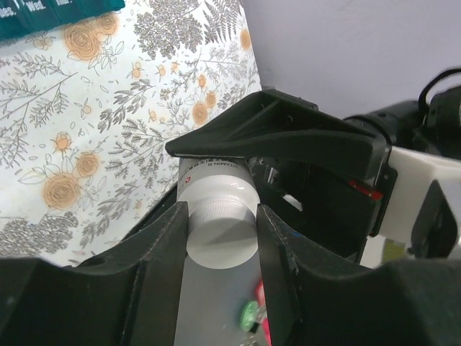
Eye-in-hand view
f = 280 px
I need to know whether the white pill bottle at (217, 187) is less than 3 cm from the hand's fingertips.
A. No B. Yes
B
fingertips—the cap at (221, 241) distance?
1.6 cm
